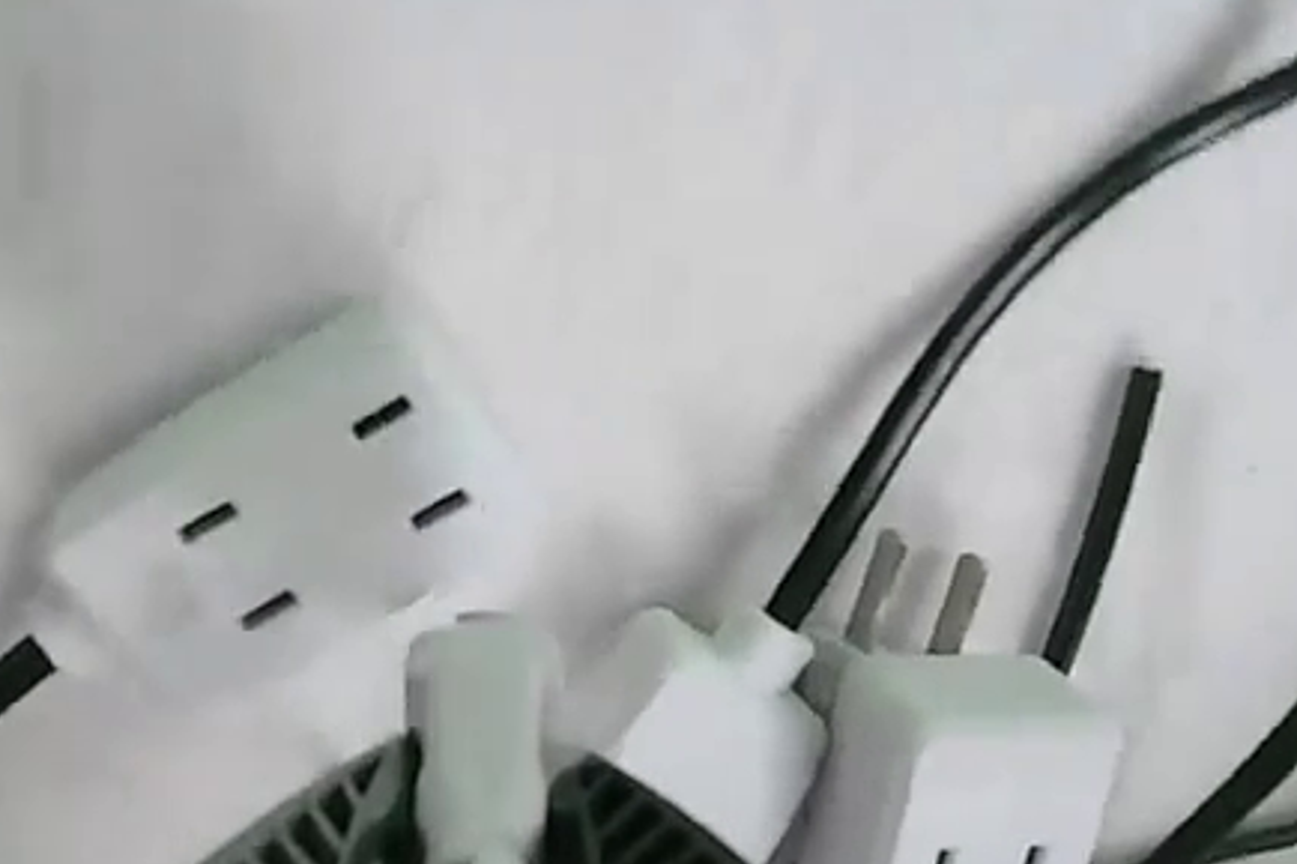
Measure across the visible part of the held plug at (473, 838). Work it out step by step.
Physical size ~ 1.1 cm
Edges: (419, 838), (539, 838)
Apparent size = 539 - 419 = 120 px
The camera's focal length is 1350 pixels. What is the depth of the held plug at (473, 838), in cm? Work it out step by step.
Depth = focal length * physical size / apparent size = 1350 * 1.1 / 120 = 12.4 cm
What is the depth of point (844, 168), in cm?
17.3
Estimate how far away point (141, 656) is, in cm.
16.2
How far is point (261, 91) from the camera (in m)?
0.159
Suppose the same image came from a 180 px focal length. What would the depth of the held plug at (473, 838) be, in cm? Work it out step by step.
Depth = focal length * physical size / apparent size = 180 * 1.1 / 120 = 1.7 cm
